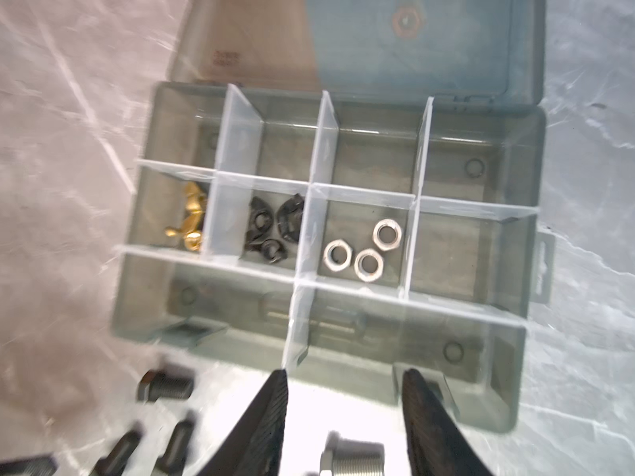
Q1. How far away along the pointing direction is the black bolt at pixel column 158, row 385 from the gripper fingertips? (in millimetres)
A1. The black bolt at pixel column 158, row 385: 92 mm.

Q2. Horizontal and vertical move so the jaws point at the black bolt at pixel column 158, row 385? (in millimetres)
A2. Jog 161 mm to the left and 132 mm down.

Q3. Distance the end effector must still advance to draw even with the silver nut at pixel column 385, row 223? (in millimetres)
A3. The silver nut at pixel column 385, row 223: 135 mm.

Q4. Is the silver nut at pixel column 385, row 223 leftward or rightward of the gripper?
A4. Right, I think.

